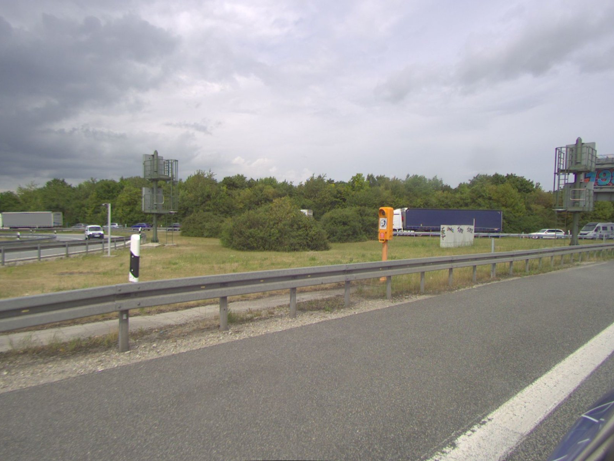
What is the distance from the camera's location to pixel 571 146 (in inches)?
897

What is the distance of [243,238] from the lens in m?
24.0

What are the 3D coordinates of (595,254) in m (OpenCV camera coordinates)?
(14.30, 1.14, 19.73)

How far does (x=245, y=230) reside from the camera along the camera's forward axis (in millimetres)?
23883

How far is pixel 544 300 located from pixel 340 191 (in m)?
59.9

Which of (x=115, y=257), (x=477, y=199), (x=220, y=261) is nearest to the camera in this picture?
(x=220, y=261)

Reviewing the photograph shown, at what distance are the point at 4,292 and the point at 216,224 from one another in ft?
135

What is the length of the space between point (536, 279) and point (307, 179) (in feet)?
193

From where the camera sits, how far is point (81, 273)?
39.3ft

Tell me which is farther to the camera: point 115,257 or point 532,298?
point 115,257

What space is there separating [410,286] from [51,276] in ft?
33.8

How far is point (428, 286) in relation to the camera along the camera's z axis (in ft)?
31.0

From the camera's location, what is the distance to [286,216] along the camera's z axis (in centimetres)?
2540

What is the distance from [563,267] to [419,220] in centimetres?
4136

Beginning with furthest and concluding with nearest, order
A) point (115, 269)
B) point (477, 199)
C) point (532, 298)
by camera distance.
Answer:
point (477, 199), point (115, 269), point (532, 298)

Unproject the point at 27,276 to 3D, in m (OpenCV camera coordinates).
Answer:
(-8.37, 1.32, 11.01)

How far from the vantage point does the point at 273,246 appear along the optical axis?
24.2m

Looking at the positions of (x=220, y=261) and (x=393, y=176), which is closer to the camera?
(x=220, y=261)

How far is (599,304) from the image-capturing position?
7.50m

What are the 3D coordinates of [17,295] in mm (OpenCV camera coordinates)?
(-6344, 1359, 8043)

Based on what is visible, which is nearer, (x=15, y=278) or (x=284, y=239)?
(x=15, y=278)

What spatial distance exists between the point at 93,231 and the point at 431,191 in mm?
53817

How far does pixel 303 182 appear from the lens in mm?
70533
